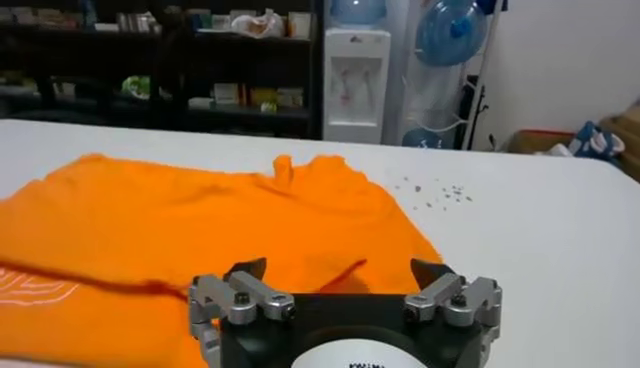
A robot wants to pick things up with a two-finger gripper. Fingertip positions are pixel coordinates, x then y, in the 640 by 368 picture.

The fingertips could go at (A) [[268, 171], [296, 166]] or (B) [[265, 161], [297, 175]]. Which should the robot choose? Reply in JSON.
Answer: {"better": "A", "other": "slips"}

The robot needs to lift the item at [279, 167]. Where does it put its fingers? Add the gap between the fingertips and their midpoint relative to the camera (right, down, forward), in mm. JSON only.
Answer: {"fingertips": [[263, 172], [302, 167]], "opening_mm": 59, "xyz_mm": [-61, -23, 499]}

